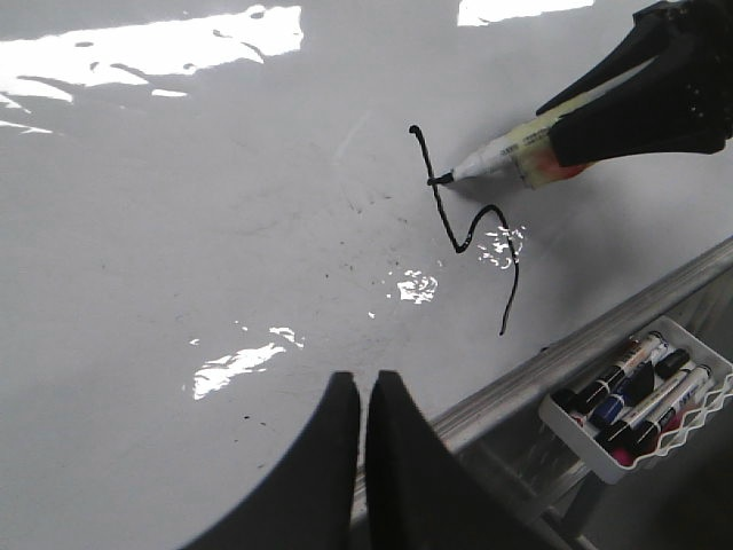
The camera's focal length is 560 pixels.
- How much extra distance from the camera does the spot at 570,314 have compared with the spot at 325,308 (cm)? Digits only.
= 8.3
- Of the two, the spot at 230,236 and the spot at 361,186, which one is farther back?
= spot at 361,186
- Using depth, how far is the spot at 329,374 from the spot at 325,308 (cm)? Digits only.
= 2.9
